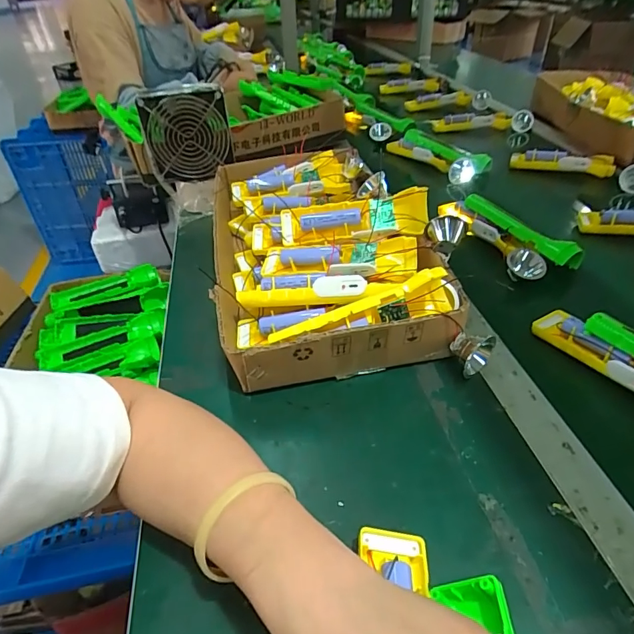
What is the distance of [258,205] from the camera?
580mm

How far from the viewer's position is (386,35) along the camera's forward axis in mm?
2053

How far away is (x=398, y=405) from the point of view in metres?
0.385

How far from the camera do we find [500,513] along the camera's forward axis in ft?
1.010

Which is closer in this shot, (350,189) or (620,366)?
(620,366)

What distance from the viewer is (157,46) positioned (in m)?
1.032

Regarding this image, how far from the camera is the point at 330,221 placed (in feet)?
1.559

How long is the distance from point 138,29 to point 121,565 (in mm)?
1080

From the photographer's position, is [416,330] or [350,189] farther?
[350,189]

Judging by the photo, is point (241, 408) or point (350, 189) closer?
point (241, 408)

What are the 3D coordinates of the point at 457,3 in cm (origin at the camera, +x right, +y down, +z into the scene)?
(64.2, -143.5, 200.7)

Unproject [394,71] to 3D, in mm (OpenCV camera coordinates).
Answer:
(254, -810, 1447)

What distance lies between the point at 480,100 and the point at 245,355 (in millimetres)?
1059

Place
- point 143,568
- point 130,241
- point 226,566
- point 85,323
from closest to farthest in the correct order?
point 226,566 < point 143,568 < point 85,323 < point 130,241

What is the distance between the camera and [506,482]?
1.067 feet

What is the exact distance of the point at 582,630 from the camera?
254 millimetres

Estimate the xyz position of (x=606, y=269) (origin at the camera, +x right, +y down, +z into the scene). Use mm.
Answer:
(364, -59, 553)

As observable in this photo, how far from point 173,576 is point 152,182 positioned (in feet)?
2.127

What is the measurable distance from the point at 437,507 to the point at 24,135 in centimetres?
201.6

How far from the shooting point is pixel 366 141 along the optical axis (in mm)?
975

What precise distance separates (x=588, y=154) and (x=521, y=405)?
2.019 feet

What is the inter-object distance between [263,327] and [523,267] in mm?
318

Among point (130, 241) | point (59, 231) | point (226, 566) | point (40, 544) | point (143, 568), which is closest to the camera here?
point (226, 566)
